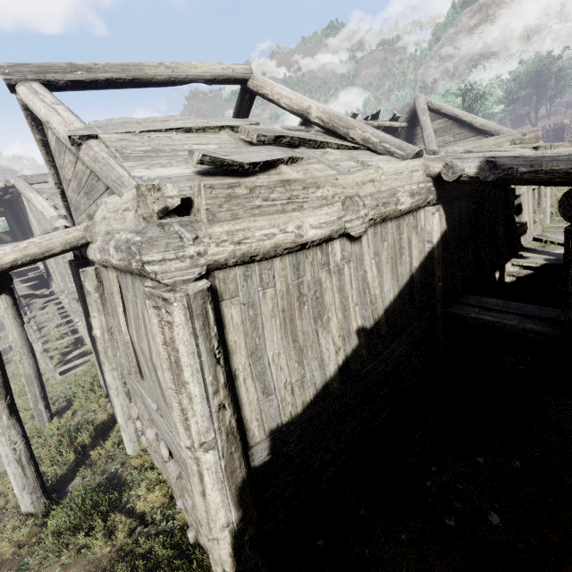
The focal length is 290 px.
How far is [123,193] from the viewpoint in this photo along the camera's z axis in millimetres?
2865

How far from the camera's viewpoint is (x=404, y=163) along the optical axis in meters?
4.76

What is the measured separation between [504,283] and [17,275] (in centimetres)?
2529

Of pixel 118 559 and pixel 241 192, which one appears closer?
pixel 241 192

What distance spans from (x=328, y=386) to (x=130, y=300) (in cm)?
284

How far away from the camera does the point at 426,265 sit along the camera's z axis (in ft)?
18.1

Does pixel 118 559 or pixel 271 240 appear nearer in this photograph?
pixel 271 240

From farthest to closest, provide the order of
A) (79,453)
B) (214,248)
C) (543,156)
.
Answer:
(79,453), (543,156), (214,248)

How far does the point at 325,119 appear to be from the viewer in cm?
605

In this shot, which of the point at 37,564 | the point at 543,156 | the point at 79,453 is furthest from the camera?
the point at 79,453

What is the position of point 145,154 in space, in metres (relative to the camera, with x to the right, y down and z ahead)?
(-1.64, -1.53, 3.33)

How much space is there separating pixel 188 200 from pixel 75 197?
4.90 metres

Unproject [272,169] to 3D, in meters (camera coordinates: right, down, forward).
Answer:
(-0.18, -1.52, 3.74)

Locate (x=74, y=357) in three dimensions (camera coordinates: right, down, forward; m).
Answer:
(-11.56, 3.93, 15.64)

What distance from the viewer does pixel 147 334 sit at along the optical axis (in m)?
3.21

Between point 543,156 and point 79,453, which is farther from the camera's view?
point 79,453

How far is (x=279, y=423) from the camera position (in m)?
3.46

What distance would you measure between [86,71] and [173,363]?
20.8 ft

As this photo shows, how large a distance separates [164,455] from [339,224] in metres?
4.04

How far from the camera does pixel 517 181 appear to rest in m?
4.40

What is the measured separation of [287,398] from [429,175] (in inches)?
183

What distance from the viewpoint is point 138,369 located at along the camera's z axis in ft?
14.8

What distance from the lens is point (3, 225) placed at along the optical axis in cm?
3334
